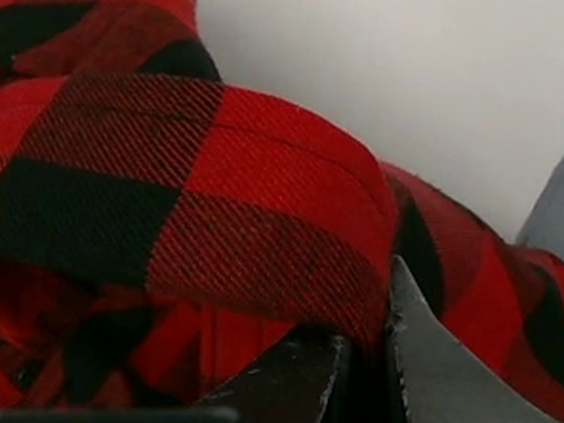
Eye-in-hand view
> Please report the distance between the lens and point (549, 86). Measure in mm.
around 373 mm
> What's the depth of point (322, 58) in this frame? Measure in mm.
around 371 mm
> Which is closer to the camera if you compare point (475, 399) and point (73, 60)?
point (475, 399)
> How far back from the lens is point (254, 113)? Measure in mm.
around 117 mm
